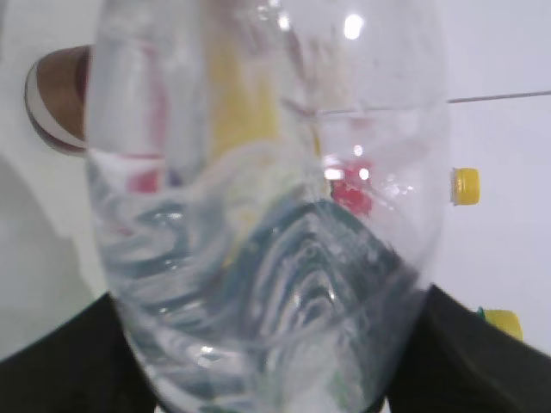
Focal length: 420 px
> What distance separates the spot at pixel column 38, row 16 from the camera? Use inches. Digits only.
8.7
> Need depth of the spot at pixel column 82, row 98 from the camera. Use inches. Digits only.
7.7
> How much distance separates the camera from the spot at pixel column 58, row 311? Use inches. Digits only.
8.7
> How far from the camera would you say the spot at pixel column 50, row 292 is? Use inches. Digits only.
8.5
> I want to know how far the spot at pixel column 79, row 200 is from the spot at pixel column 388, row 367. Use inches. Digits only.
7.8
